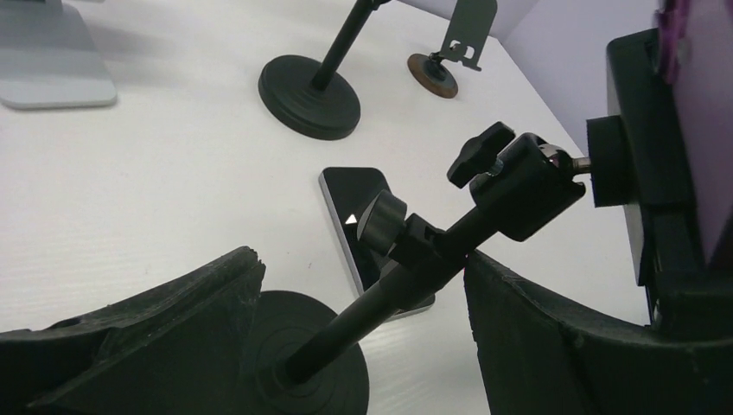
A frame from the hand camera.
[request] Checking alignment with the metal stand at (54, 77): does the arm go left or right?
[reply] For the metal stand at (54, 77), it's left.
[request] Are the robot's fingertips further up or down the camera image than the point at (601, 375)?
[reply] The robot's fingertips are further up in the camera image.
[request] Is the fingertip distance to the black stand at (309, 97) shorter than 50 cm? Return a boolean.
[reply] true
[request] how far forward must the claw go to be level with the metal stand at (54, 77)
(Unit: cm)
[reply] Estimated 16 cm.
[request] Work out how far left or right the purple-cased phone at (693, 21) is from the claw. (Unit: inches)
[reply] Approximately 3 in right.
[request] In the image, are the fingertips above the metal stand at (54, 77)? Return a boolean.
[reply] False.
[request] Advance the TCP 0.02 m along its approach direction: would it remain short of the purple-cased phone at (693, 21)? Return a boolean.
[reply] false
